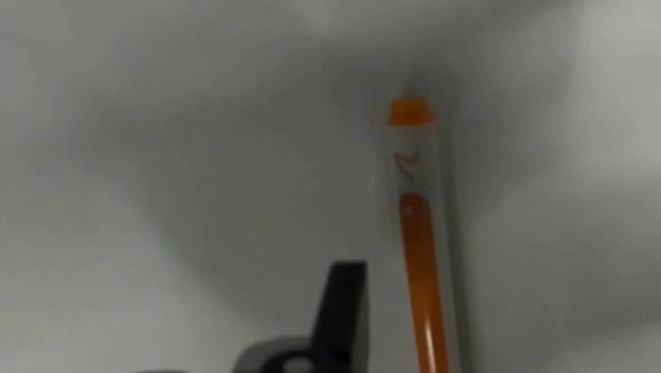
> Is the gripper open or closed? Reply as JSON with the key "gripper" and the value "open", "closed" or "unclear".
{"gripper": "unclear"}
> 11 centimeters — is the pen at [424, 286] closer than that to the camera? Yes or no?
No.
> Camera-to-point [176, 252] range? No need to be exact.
About 19 centimeters.
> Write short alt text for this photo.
Orange and clear pen-like object on a pale surface
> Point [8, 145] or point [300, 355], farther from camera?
Point [8, 145].
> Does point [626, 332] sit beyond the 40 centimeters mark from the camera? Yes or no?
No.
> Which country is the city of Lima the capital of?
Lima is the capital of Peru.
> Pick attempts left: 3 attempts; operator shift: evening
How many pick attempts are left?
3 attempts
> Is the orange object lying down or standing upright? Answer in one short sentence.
It is lying down on the pale surface.
